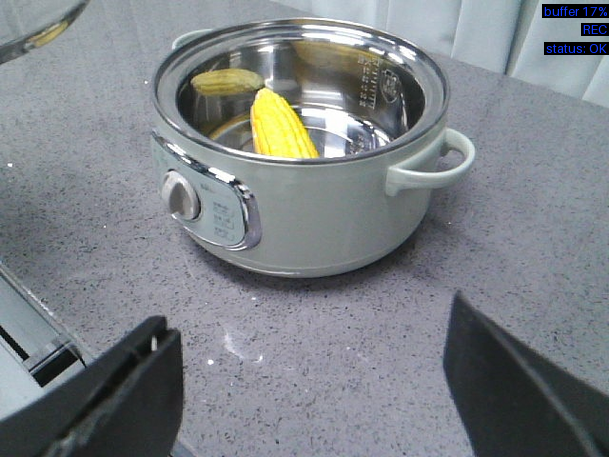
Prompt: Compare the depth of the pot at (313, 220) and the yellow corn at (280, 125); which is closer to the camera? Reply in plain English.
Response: I'd say the pot.

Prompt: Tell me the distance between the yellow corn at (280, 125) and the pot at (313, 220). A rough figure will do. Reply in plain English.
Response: Best guess: 117 millimetres.

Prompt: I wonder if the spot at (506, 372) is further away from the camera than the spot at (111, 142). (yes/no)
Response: No.

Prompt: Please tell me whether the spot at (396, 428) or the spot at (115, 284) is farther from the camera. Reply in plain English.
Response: Farther: the spot at (115, 284)

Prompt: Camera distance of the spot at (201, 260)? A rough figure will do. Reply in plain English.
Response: 418 millimetres or so.

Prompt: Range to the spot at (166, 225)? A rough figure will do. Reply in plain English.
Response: Roughly 450 millimetres from the viewpoint.

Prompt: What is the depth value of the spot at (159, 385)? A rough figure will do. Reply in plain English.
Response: Estimated at 102 millimetres.

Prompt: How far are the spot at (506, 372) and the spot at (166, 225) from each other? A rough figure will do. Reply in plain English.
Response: Roughly 402 millimetres in a straight line.

